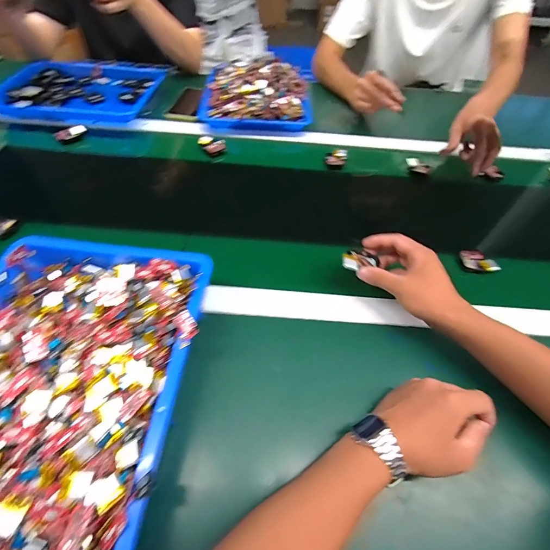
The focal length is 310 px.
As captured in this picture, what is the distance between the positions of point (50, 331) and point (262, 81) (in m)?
0.68

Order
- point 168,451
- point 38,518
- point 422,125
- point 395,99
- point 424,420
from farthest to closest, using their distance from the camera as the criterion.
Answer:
1. point 422,125
2. point 395,99
3. point 168,451
4. point 424,420
5. point 38,518

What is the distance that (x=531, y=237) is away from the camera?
2.620 ft

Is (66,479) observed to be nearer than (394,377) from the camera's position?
Yes

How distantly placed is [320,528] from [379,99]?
0.72m

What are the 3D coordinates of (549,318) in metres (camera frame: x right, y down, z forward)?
(0.373, 0.059, 0.424)

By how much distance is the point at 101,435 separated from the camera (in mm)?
274

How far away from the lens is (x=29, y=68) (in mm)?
705

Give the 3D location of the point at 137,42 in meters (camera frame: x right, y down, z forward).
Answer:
(-0.399, -0.675, 0.906)

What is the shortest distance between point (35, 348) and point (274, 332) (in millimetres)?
263

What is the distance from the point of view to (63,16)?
799 mm

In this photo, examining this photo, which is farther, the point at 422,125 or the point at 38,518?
the point at 422,125

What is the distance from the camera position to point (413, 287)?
361 millimetres

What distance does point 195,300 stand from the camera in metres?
0.35

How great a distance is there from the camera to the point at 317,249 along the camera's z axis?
0.50m

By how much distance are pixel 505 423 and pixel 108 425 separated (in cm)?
41.6

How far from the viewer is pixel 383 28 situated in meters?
0.82

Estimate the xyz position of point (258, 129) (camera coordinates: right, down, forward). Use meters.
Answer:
(-0.035, -0.316, 0.677)

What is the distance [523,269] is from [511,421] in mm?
300

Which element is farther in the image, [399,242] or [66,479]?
[399,242]

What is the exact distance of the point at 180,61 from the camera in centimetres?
75.6

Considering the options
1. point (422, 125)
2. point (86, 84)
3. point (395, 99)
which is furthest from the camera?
point (422, 125)

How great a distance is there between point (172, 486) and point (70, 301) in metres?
0.23
